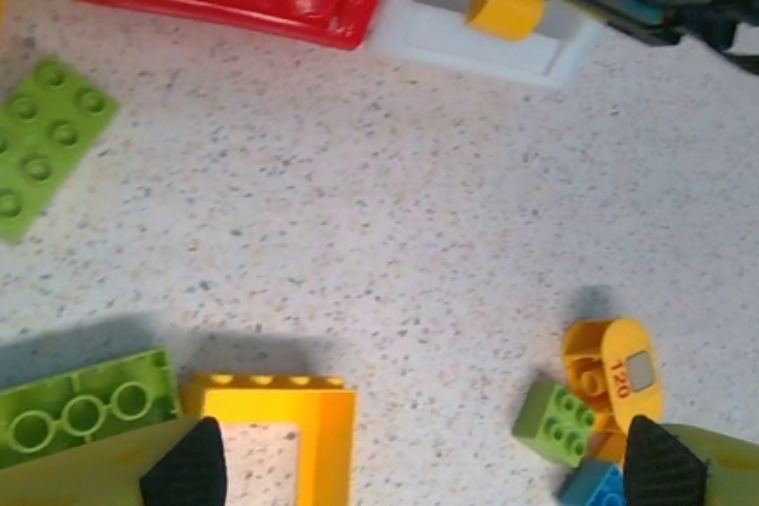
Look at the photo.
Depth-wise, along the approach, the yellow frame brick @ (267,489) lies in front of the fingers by 13 centimetres.
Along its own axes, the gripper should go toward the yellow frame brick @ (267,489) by 7 centimetres left and 16 centimetres down.
